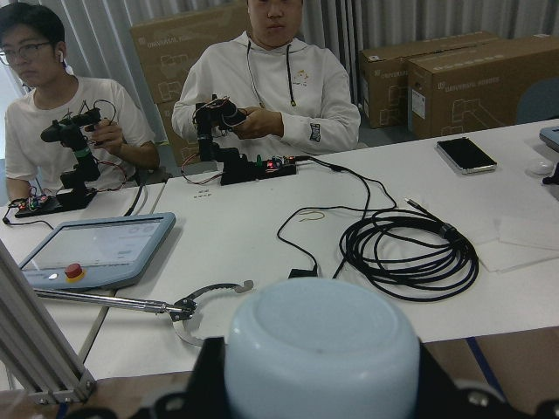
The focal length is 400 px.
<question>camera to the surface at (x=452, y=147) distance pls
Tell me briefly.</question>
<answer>The surface at (x=452, y=147) sits about 38.2 inches away.</answer>
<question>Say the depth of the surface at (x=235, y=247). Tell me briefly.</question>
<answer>Depth: 31.5 inches.</answer>
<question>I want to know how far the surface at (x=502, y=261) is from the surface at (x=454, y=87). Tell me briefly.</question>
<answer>Roughly 76.2 inches in a straight line.</answer>
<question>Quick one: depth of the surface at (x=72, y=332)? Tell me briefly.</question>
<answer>Depth: 26.3 inches.</answer>
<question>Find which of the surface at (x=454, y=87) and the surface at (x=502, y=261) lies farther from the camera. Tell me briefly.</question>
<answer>Probably the surface at (x=454, y=87).</answer>
